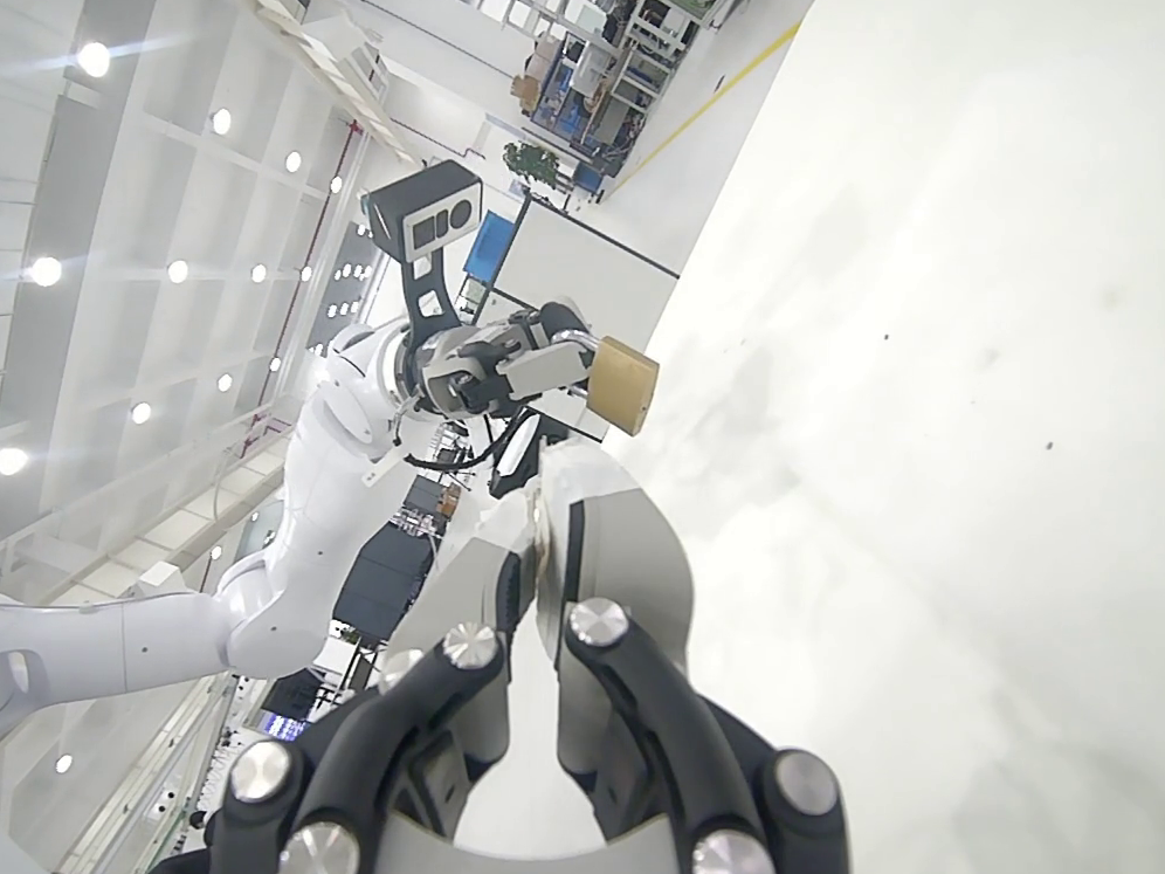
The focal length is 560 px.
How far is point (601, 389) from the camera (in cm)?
27.3
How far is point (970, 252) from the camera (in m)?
0.22
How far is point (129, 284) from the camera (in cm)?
399.6
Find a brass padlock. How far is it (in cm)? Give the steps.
Position in the image: (622, 376)
Edges: (609, 421), (632, 350)
Span in pixels = sqrt((632 - 609)**2 + (421 - 350)**2) = 75 px
Real span ~ 3.6 cm
Distance from the camera = focal length * real span / span in pixels = 560 * 3.6 / 75 = 26.9 cm
